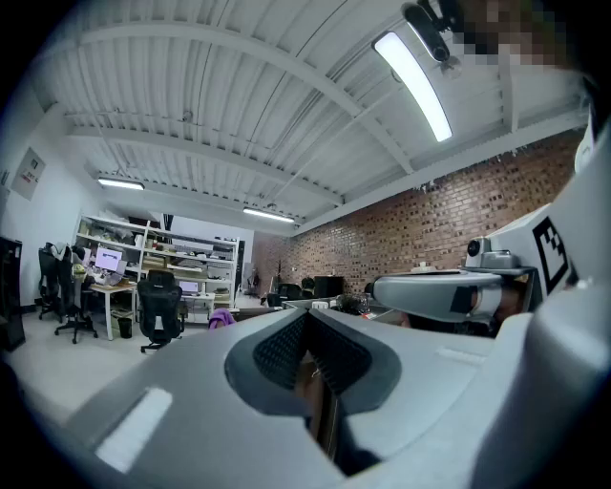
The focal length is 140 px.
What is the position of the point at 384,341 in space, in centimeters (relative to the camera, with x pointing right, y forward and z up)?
(3.7, 5.6, -5.1)

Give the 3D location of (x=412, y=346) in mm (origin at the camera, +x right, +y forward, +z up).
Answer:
(49, 48, -51)

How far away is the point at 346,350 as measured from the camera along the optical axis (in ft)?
0.215

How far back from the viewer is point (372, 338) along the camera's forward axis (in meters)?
0.059

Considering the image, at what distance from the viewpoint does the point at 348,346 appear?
0.064 meters

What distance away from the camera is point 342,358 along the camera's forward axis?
0.225ft

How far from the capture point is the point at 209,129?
165.3 centimetres

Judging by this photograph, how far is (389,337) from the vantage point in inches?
2.29

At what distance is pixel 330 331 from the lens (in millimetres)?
78

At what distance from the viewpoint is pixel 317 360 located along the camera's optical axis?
0.093 metres

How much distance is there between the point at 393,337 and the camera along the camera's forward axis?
0.058 m
